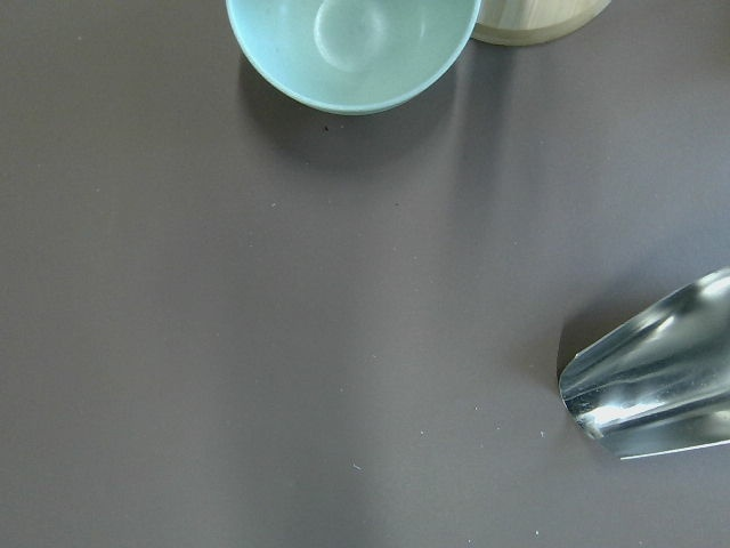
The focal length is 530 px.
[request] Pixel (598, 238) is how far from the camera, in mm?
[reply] Around 330 mm
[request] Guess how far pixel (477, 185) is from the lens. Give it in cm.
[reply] Around 33.2 cm
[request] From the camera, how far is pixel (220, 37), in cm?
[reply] Around 33.6 cm
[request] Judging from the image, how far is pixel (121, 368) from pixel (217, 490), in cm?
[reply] Around 10.1 cm
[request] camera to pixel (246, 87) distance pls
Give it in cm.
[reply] Around 33.6 cm
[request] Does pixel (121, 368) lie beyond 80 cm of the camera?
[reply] No
